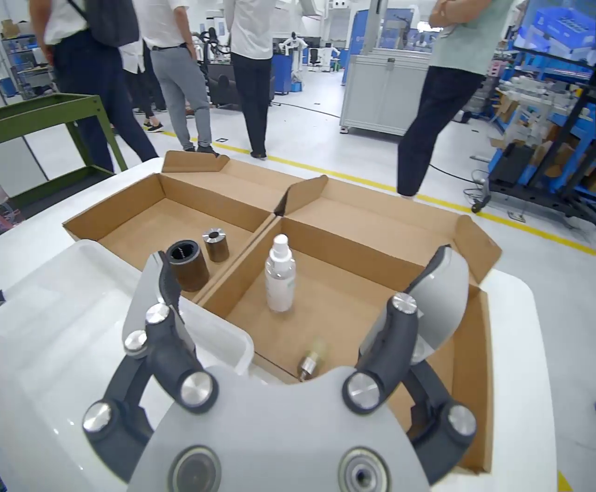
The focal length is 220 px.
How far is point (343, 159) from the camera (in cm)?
210.2
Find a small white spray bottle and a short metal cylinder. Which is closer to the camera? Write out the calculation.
Small white spray bottle: at (280, 265), depth ≈ 26.5 cm
Short metal cylinder: at (216, 240), depth ≈ 37.4 cm
Depths: 26.5 < 37.4
Answer: small white spray bottle
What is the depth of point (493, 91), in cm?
339.2
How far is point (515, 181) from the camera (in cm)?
152.1
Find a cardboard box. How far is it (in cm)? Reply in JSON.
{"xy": [359, 243], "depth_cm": 35.2}
